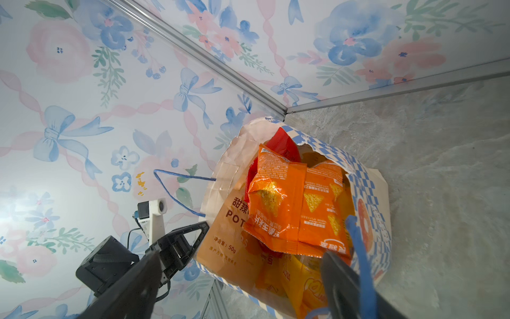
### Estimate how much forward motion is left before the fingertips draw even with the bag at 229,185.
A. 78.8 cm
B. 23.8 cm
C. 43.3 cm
B

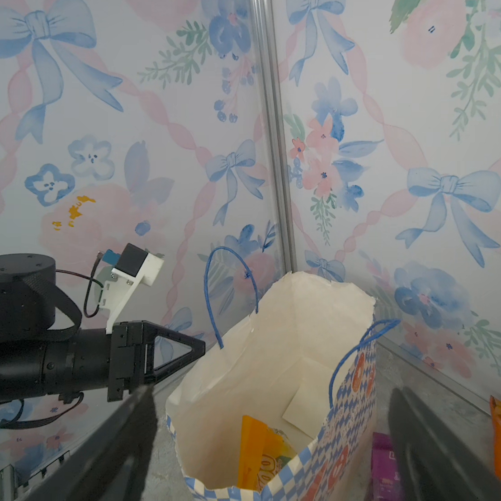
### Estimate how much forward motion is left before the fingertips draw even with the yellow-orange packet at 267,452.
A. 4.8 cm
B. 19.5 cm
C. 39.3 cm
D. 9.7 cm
B

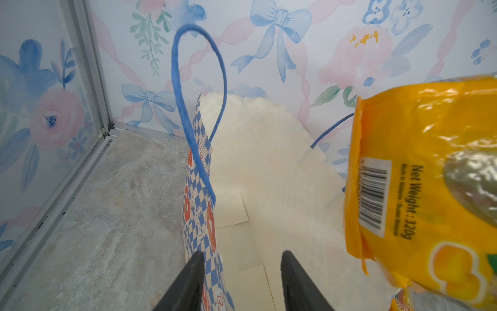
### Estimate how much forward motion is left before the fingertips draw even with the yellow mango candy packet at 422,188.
0.8 cm

